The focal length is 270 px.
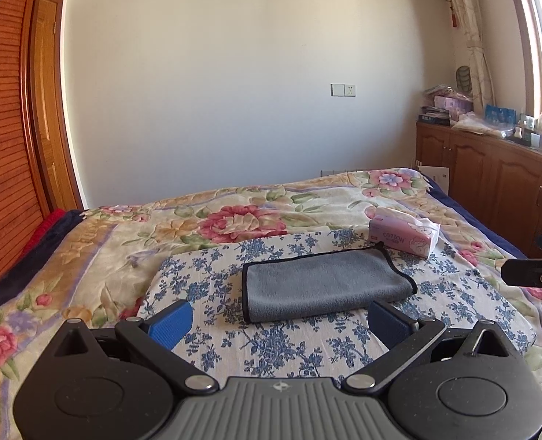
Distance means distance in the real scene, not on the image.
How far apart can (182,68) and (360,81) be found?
1.153m

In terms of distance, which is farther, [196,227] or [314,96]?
[314,96]

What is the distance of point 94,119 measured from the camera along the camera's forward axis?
1.490 m

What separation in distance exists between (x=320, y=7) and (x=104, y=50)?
1.434 m

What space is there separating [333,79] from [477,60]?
3.318 ft

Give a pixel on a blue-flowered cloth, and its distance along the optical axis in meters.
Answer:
(279, 348), 0.351 meters

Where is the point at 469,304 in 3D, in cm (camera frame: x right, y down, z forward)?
(34.7, 14.3, 36.7)

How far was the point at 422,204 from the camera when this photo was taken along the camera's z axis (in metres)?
0.842

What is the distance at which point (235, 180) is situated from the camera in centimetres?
179.7

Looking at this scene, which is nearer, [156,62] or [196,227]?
[196,227]

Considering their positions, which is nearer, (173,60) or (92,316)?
(92,316)

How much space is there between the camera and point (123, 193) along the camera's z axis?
1.735 m

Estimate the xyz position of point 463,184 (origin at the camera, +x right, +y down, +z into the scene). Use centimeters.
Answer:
(114.4, -23.4, 133.3)

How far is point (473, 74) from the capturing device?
4.015 feet

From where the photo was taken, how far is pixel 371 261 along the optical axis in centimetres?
51.4

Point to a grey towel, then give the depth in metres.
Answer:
(324, 284), 0.468 metres

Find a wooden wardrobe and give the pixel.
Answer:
(8, 132)

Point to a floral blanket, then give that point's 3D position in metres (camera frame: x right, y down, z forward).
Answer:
(224, 220), at (-0.145, 0.000, 0.850)

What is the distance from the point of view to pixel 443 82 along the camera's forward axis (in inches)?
62.70

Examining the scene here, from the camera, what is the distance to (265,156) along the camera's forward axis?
1.756 m

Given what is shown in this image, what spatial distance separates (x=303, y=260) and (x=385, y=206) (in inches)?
17.56

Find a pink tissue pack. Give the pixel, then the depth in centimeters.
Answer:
(403, 234), 54.0 centimeters
